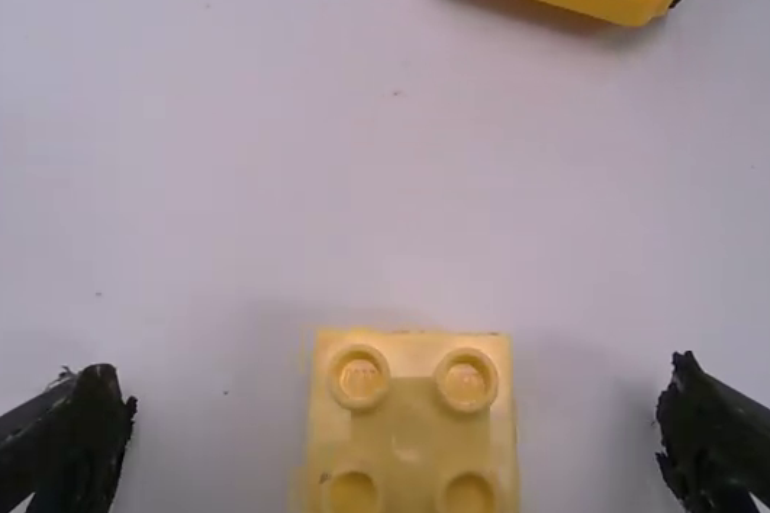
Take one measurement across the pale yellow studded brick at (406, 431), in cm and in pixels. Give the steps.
True span: about 3.2 cm
Endpoints: (308, 431), (515, 431)
Apparent span = 515 - 308 = 207 px
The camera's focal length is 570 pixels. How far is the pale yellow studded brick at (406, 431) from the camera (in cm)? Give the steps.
Depth = focal length * true span / apparent span = 570 * 3.2 / 207 = 8.8 cm
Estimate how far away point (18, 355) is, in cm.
11.0
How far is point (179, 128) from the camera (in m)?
0.131
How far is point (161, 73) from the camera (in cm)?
13.7
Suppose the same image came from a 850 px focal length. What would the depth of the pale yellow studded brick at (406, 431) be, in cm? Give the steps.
Depth = focal length * true span / apparent span = 850 * 3.2 / 207 = 13.1 cm
